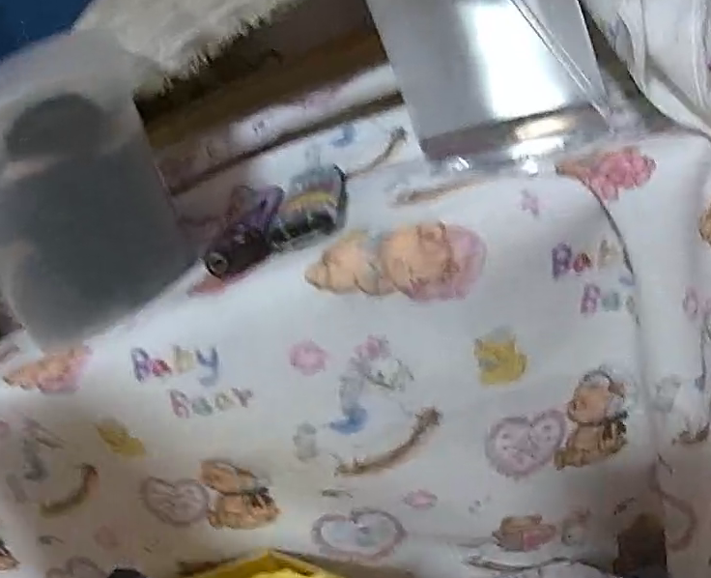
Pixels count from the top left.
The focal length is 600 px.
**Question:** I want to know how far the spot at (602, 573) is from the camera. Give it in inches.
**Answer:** The spot at (602, 573) sits about 7.6 in away.

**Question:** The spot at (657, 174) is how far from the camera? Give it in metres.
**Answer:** About 0.148 m from the camera.

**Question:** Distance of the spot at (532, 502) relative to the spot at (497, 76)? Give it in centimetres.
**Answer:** Around 15.0 cm.

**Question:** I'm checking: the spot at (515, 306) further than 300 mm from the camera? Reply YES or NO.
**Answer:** NO

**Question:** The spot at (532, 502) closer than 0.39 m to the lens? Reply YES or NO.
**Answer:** YES

